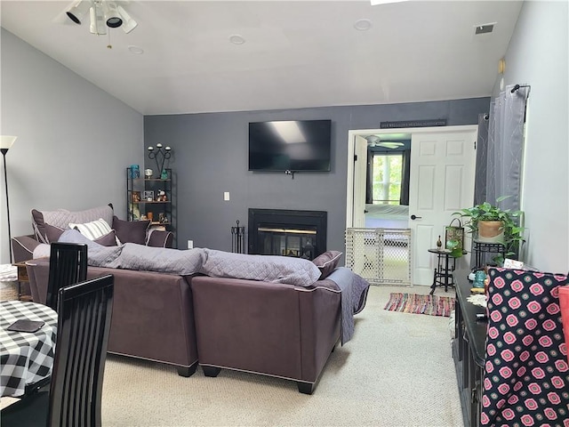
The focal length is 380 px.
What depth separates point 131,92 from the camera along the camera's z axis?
5648mm

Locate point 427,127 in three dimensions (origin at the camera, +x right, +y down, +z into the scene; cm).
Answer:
(184, -111, 496)

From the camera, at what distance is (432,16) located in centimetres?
334

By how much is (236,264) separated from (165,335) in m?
0.69

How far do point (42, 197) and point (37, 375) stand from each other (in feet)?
13.0

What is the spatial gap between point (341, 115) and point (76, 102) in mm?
3628

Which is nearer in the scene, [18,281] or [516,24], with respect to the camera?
[516,24]

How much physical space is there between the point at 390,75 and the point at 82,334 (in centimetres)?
415

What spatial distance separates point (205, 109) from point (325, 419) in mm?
4920

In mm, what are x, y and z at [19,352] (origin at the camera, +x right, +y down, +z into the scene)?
(-996, 522, 1441)

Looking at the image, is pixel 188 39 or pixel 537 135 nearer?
pixel 537 135

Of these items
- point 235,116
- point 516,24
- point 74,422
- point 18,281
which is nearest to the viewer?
point 74,422

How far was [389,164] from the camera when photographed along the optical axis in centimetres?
949

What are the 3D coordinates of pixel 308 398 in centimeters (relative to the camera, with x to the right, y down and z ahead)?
(15, 113, 236)

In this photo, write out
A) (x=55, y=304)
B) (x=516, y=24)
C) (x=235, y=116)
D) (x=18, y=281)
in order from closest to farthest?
1. (x=55, y=304)
2. (x=516, y=24)
3. (x=18, y=281)
4. (x=235, y=116)

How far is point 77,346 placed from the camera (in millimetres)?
1391

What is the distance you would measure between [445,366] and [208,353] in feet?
5.54

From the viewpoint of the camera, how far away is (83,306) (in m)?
1.37

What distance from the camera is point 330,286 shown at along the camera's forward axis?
239 cm

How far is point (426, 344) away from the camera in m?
3.16

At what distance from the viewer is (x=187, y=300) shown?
96.0 inches

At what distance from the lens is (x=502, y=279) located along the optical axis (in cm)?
124
